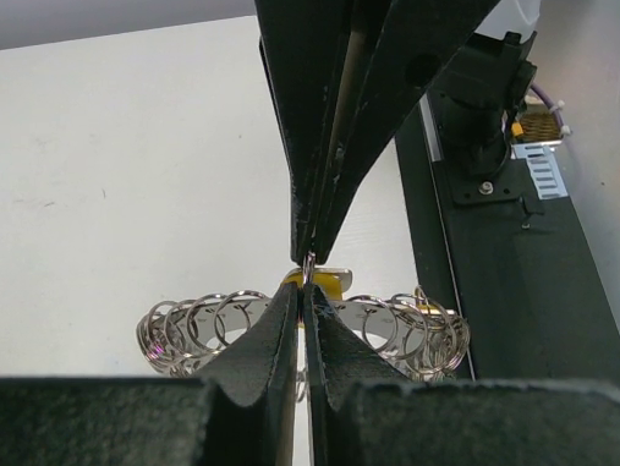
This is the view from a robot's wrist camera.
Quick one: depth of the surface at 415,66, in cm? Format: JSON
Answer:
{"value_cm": 11.1}
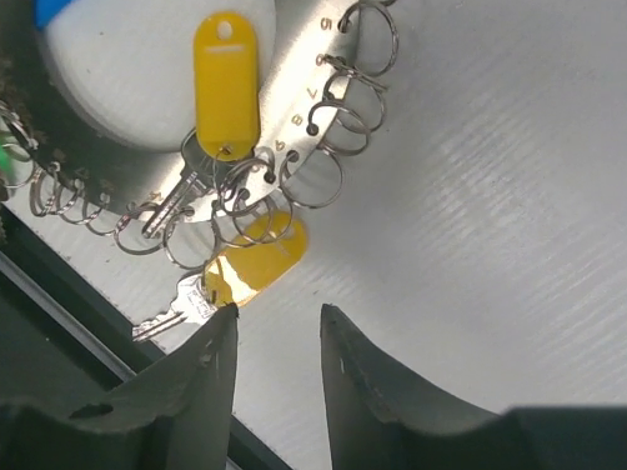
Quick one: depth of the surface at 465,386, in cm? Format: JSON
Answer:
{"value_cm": 19.5}
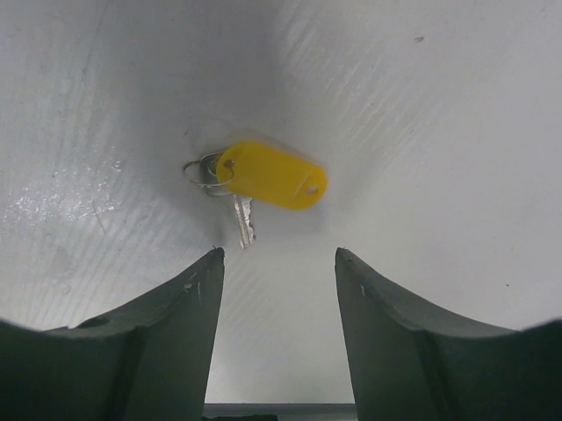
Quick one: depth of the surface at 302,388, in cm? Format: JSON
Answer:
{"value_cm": 28.0}
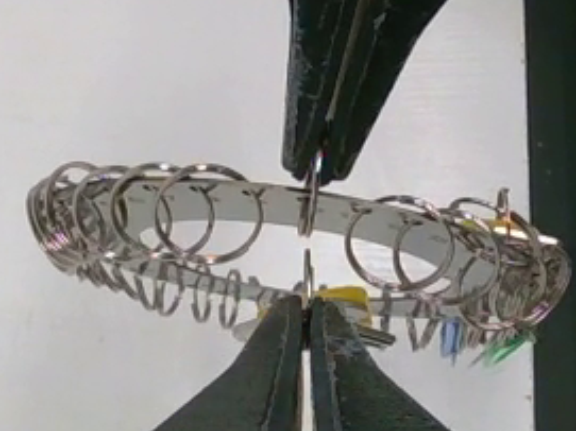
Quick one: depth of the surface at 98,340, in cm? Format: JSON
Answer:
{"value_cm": 44.9}
